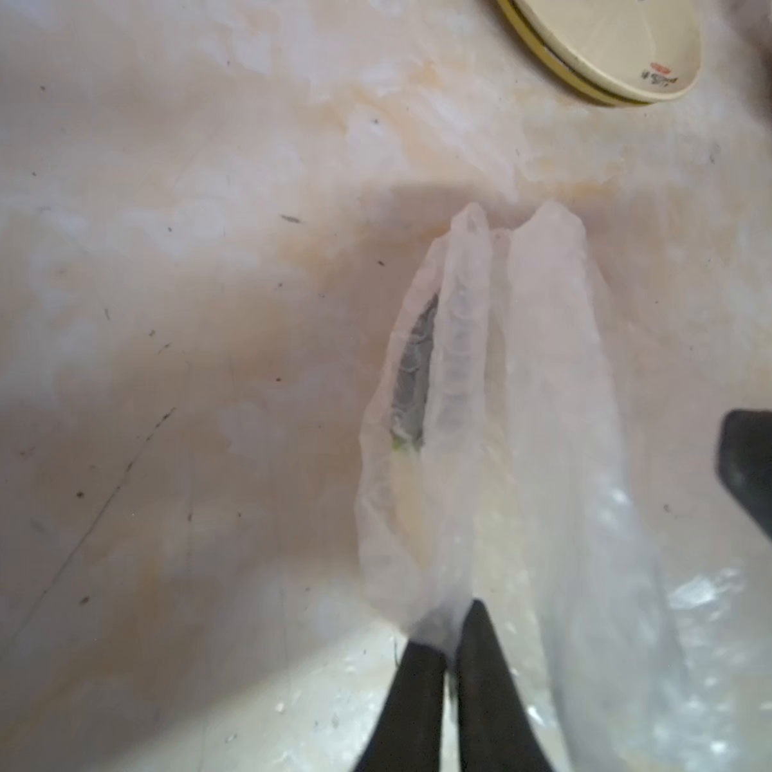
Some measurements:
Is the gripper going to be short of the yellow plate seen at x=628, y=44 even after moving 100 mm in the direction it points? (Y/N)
Y
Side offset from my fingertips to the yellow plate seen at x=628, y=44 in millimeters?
Probably 105 mm right.
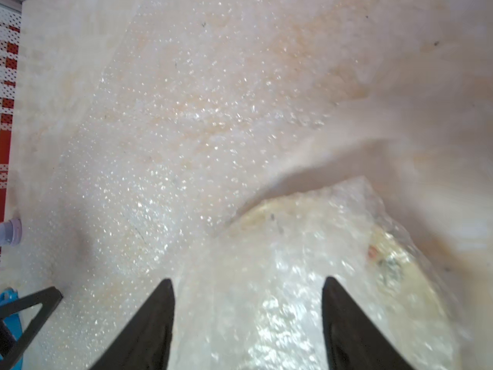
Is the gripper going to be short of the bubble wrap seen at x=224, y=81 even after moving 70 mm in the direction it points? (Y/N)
Y
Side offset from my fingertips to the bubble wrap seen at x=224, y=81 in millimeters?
Probably 18 mm left.
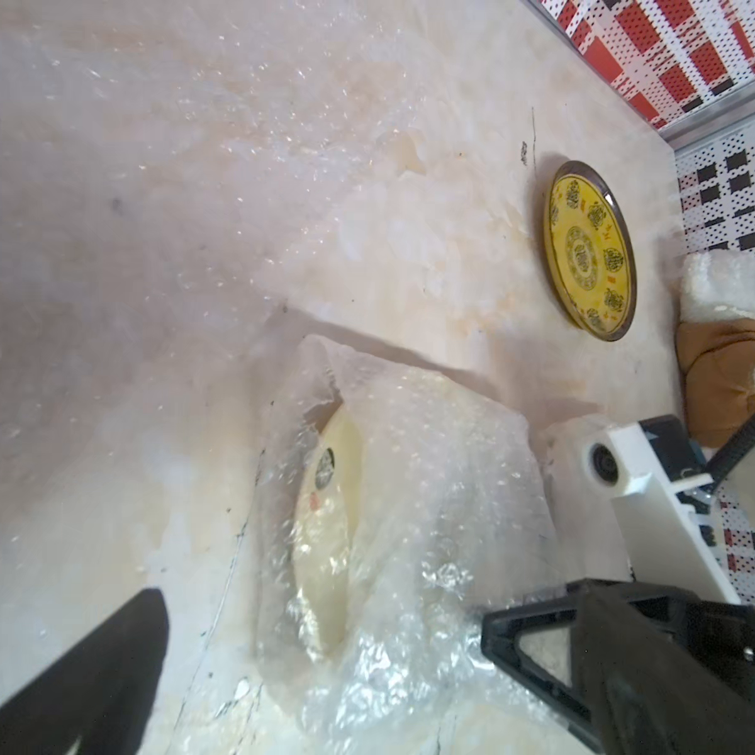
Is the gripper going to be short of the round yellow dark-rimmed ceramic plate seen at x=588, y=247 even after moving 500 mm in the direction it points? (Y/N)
N
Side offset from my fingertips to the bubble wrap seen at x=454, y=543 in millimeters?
Probably 38 mm right.
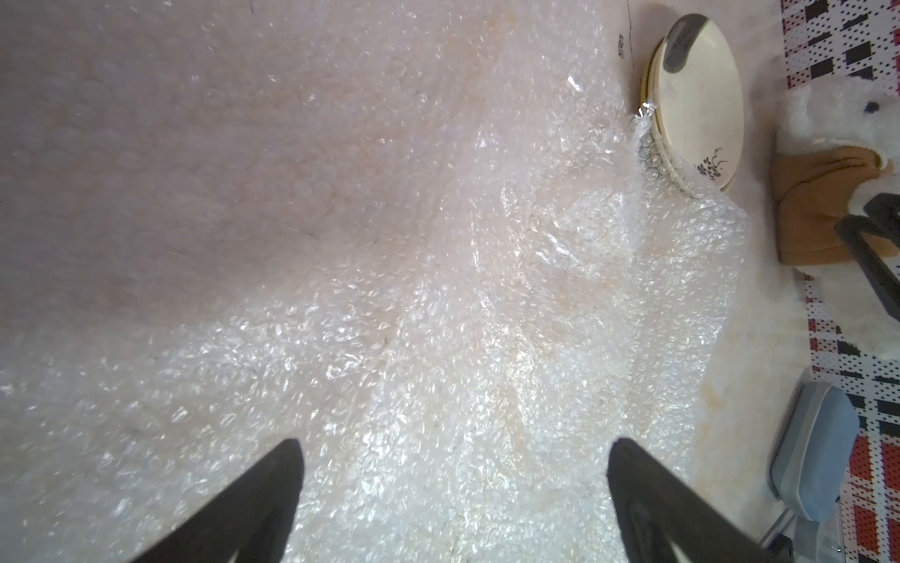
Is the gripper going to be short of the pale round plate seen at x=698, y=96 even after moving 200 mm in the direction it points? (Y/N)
Y
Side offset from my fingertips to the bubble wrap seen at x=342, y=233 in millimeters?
Probably 63 mm left.
